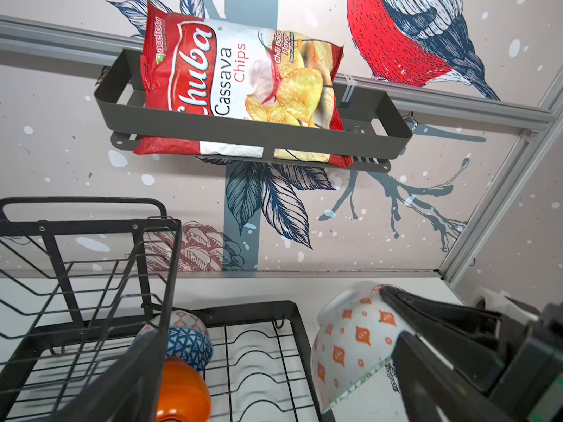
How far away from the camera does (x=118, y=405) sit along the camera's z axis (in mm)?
70

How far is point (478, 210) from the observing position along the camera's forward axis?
0.629 meters

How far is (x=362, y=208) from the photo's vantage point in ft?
1.939

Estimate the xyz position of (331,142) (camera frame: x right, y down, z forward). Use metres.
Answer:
(0.066, -0.085, 0.314)

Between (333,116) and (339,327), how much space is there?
254 mm

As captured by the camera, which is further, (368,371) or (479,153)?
(479,153)

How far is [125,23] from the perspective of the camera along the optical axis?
0.341 metres

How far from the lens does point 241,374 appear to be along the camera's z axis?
381 mm

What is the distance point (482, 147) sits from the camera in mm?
545

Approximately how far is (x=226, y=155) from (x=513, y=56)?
572 mm

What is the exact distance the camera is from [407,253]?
0.686m

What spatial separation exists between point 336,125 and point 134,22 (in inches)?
13.13

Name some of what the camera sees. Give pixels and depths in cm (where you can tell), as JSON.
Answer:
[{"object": "blue geometric bowl", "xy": [191, 343], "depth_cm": 33.4}, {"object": "plain orange bowl", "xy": [180, 391], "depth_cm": 29.2}, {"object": "orange-and-white bowl", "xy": [352, 343], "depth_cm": 17.1}, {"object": "dish rack", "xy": [85, 292]}]

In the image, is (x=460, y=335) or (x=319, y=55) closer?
(x=460, y=335)

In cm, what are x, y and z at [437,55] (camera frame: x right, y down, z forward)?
(28.6, -26.7, 43.7)

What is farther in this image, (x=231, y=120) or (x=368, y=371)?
(x=231, y=120)

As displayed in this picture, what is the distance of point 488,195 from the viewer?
0.607 meters

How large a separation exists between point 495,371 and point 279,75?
32.7cm
